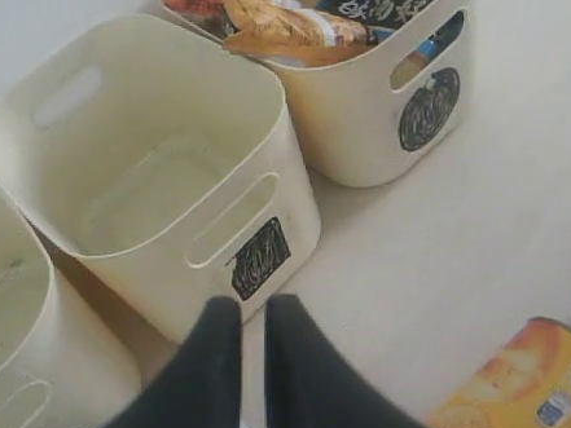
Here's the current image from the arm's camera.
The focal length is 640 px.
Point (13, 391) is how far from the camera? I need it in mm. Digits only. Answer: 353
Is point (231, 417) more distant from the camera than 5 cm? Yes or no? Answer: Yes.
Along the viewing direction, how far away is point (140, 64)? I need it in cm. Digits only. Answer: 55.3
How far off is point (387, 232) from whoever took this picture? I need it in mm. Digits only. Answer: 504
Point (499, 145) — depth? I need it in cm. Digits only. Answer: 52.5
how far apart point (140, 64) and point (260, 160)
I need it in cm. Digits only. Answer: 21.8
